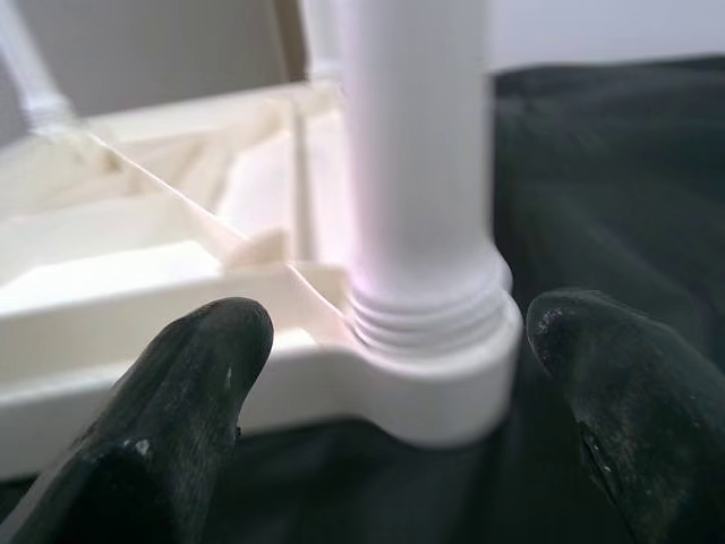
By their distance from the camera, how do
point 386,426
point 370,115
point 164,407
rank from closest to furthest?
1. point 164,407
2. point 370,115
3. point 386,426

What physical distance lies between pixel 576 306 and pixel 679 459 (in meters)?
0.03

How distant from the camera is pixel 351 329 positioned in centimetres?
14.4

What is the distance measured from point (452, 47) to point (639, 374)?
75 mm

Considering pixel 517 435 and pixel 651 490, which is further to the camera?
pixel 517 435

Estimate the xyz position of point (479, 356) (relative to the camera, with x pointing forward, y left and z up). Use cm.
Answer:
(13.1, -3.3, -2.6)

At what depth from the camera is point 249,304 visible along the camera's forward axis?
98 mm

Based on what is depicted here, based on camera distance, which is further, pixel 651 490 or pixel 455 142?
pixel 455 142

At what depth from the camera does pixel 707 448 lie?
0.189 ft

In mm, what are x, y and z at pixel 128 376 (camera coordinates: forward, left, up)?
(69, 36, -17)

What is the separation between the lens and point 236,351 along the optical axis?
80 millimetres

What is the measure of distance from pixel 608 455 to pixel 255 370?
63 millimetres

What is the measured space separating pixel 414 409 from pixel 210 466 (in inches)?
3.17

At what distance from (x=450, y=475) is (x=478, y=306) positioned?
5.2 cm

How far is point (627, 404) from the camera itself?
6.9 cm

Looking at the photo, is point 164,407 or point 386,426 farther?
point 386,426

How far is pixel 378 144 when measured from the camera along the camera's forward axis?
0.11 meters

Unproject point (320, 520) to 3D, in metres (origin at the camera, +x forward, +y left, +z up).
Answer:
(0.131, 0.012, -0.073)

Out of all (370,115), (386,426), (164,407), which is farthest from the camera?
(386,426)

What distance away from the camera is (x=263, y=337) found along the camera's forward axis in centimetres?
9.4

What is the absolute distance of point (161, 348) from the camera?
73 mm

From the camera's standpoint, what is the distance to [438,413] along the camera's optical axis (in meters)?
0.14
